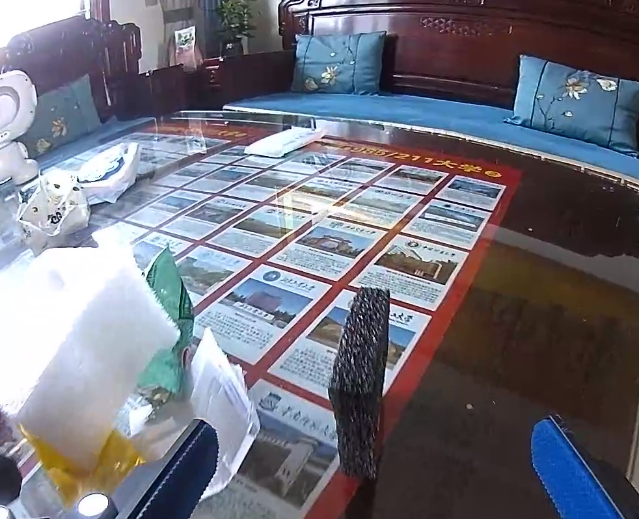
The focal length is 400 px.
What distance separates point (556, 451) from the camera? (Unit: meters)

Roughly 0.081 meters

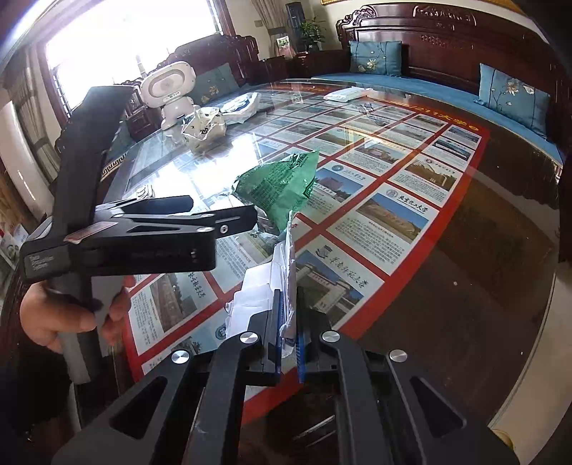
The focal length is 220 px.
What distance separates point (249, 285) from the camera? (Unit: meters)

Roughly 0.148 meters

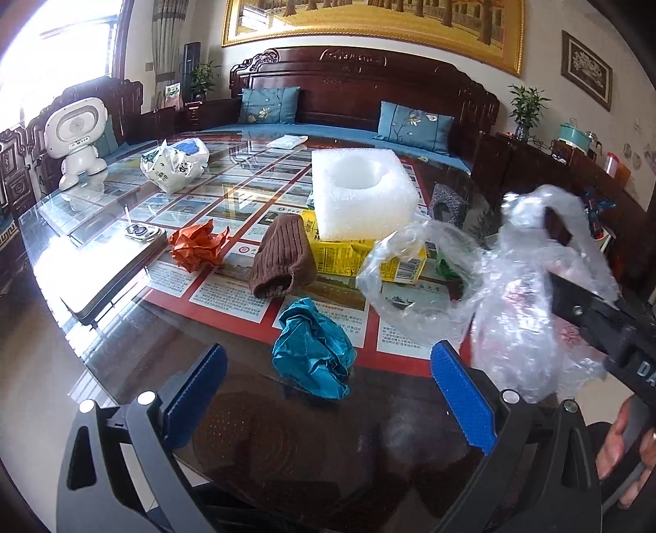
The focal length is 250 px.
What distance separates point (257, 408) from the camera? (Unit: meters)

Roughly 0.136 meters

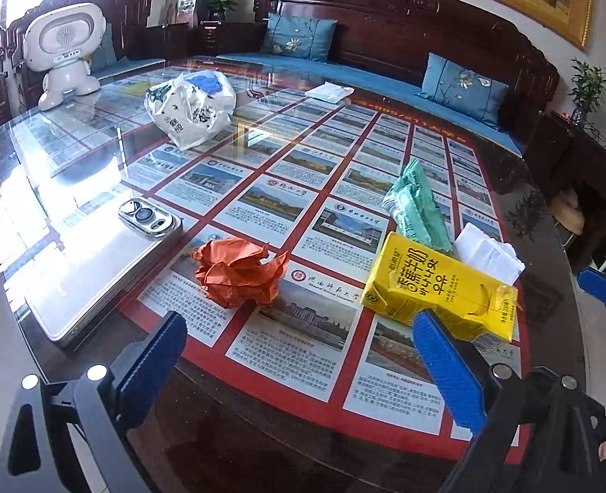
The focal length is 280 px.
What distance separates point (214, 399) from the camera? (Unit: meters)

Roughly 0.145 meters

